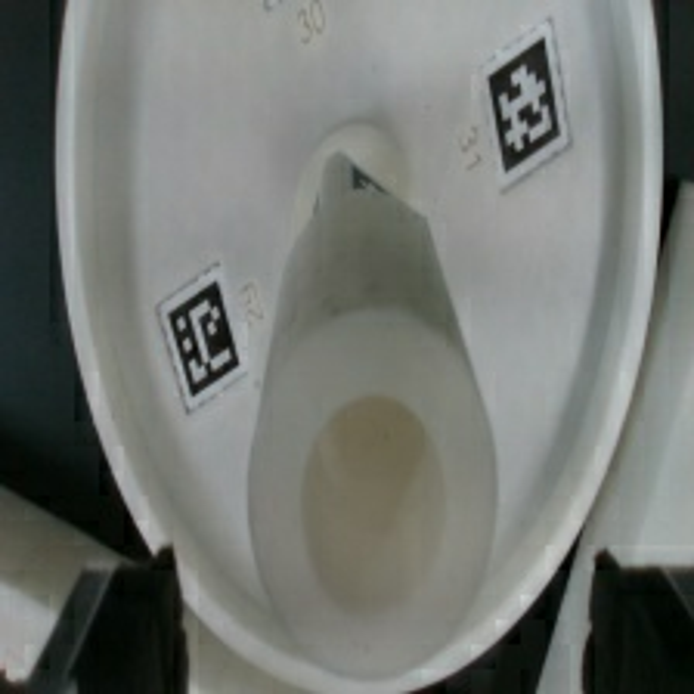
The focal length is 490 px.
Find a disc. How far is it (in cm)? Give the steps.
Pixel: (187, 125)
Opposite edges: (75, 347), (642, 347)
Size in the image = 642 − 75 = 567 px
True size ≈ 19.7 cm
Depth = focal length × true size / size in the image = 490 × 19.7 / 567 = 17.0 cm
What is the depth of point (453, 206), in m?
0.174
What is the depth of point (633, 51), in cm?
16.0
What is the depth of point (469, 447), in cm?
8.1
